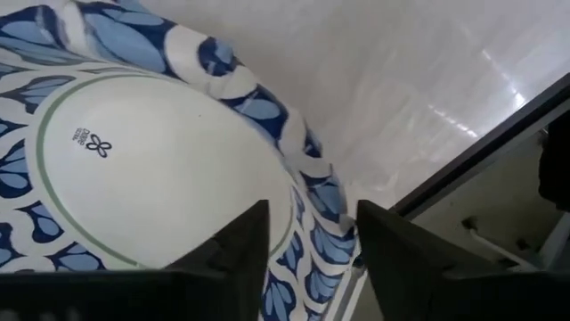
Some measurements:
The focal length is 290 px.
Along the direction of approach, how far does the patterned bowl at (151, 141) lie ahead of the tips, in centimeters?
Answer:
3.0 cm more.
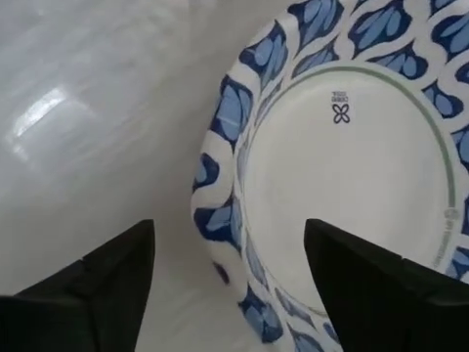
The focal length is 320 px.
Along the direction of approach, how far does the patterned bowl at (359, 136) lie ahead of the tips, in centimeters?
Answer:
6.3 cm more.
